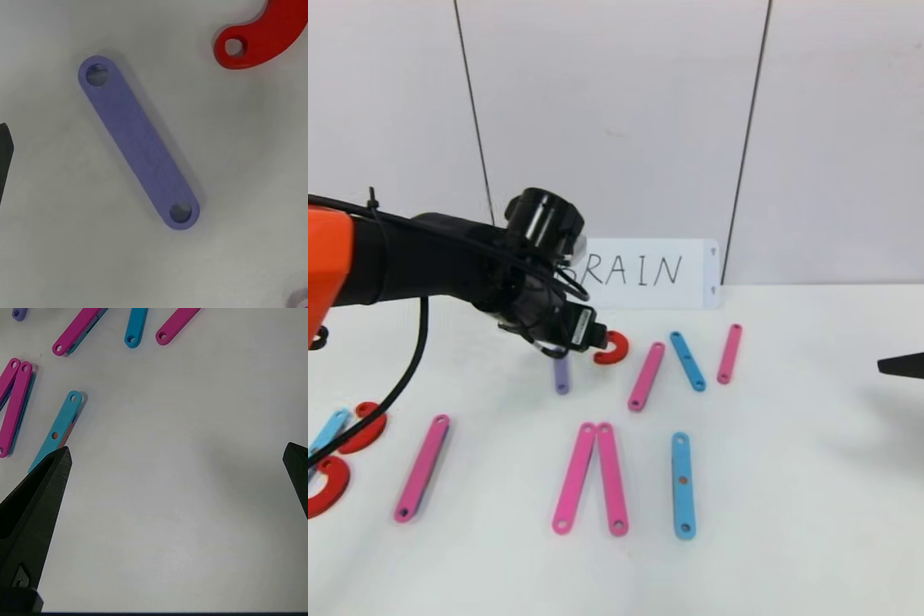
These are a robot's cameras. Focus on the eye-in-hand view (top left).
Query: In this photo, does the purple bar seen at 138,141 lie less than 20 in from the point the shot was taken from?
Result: yep
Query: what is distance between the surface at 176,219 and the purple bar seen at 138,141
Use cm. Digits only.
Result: 4.0
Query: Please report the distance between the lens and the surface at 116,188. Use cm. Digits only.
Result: 19.5
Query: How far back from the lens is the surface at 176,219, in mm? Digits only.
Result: 195
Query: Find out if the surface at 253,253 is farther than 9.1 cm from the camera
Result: yep
